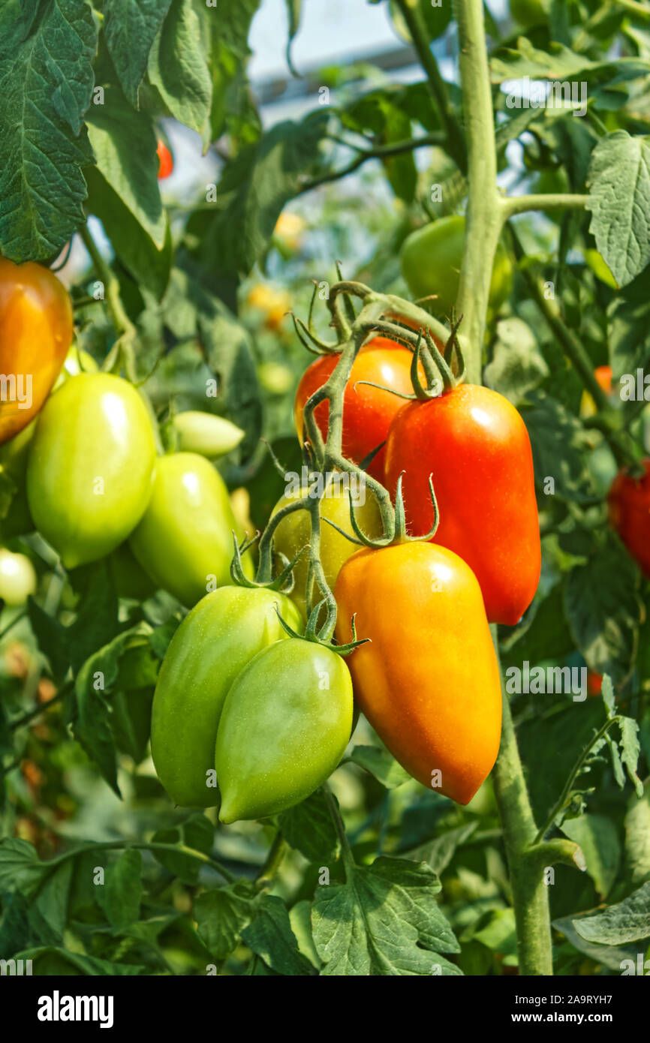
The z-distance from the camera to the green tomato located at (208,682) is 44.8 cm.
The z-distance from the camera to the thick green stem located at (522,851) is 49.4 cm.
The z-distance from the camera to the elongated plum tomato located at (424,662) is 44.2 cm.
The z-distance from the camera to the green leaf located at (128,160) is 53.7 cm.
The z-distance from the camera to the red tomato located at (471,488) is 46.9 cm.
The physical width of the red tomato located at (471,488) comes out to 4.2 cm.
